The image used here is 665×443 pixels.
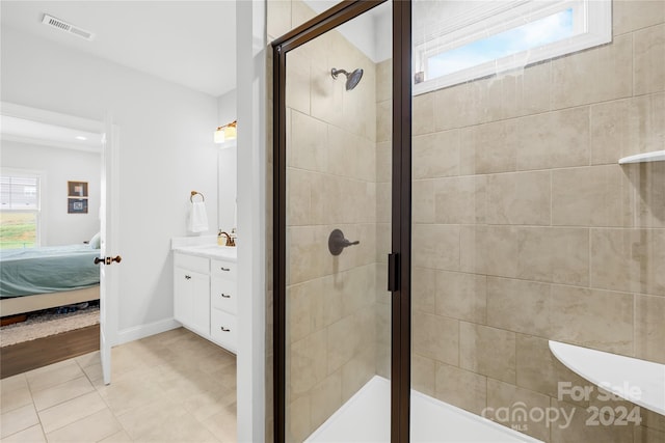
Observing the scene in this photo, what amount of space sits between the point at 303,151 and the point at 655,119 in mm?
1338

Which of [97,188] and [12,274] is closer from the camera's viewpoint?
[12,274]

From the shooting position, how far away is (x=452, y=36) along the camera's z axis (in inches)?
60.3

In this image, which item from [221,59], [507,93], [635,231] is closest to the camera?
[635,231]

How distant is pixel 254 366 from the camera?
1364 millimetres

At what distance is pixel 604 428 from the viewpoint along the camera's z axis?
128cm

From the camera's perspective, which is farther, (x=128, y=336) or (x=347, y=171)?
(x=128, y=336)

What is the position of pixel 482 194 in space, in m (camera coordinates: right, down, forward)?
(0.75, -0.13, 1.54)

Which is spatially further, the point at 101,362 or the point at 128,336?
the point at 128,336

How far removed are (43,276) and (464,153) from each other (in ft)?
15.2

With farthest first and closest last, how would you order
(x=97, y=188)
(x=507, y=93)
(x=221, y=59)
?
(x=97, y=188)
(x=221, y=59)
(x=507, y=93)

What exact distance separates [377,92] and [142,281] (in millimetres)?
2959

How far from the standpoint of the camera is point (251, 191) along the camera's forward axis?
4.38 ft

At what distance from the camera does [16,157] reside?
194 inches

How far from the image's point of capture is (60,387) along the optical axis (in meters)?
2.12

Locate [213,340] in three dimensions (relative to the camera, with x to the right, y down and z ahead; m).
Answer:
(-1.02, 1.03, 2.65)

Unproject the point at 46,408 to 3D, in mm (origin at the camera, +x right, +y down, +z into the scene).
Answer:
(-1762, 1151, 1902)

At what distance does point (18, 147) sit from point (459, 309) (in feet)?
22.3

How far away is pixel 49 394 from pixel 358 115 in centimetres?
264

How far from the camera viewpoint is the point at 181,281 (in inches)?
122

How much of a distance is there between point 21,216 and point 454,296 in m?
6.80

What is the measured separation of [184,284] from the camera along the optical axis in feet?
9.96

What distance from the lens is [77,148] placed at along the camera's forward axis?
550 centimetres
